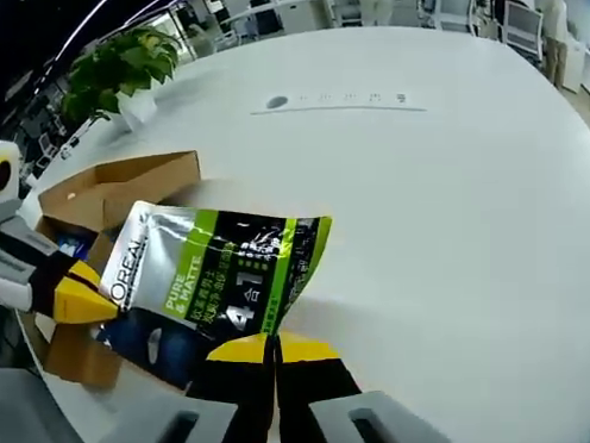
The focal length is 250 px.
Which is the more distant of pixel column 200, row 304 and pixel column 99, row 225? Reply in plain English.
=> The farther one is pixel column 99, row 225.
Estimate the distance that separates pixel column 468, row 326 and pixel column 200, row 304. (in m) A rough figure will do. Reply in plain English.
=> It comes to 0.20 meters.
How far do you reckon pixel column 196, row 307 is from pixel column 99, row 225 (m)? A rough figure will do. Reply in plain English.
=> Roughly 0.15 meters.
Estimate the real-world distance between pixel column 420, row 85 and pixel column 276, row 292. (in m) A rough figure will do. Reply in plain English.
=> My estimate is 0.42 meters.
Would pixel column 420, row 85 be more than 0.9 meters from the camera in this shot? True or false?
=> False.
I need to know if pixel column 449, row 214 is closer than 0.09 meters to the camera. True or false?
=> False.
